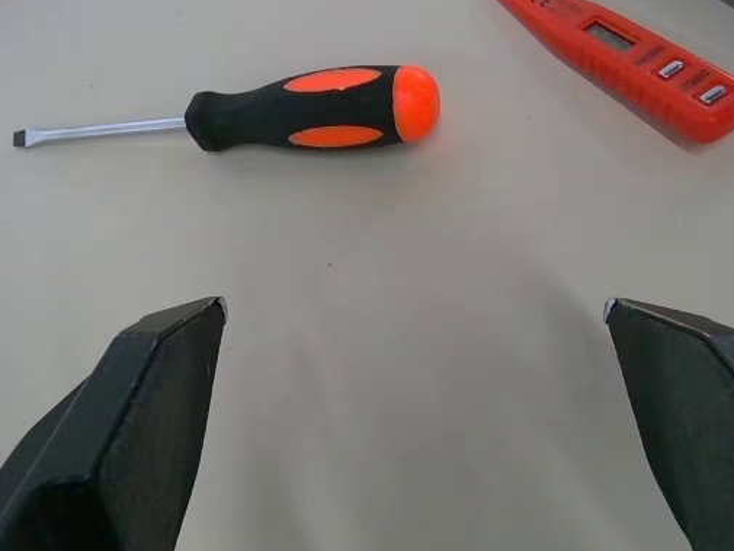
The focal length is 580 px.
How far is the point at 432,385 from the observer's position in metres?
0.133

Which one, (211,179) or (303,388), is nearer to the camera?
(303,388)

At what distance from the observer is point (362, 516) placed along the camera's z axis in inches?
4.82

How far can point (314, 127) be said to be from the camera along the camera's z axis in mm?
173

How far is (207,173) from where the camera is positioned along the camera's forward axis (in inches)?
7.49

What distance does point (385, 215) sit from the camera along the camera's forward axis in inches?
6.41

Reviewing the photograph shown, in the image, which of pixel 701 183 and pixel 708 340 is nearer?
pixel 708 340

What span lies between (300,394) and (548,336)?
6.0 cm

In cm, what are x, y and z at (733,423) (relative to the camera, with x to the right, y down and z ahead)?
(4.4, 1.8, 6.7)

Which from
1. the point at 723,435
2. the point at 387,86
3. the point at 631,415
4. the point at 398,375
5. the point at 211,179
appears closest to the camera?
the point at 723,435

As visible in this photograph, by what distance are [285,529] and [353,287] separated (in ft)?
0.203

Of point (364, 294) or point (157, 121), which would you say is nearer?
point (364, 294)

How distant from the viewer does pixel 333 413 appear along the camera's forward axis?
0.444ft

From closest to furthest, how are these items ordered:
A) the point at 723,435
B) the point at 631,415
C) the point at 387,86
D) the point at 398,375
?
the point at 723,435 → the point at 631,415 → the point at 398,375 → the point at 387,86

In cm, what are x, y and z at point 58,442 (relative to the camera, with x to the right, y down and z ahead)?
(-3.3, 1.8, 6.0)

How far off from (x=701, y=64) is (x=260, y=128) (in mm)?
125

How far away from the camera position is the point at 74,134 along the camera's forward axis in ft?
0.713

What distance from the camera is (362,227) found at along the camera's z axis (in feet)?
0.534

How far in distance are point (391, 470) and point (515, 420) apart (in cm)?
2.9

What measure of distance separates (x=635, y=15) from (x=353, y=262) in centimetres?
11.6

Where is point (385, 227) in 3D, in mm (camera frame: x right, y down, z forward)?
(5, -13, 161)

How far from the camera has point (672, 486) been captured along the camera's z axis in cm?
8.0
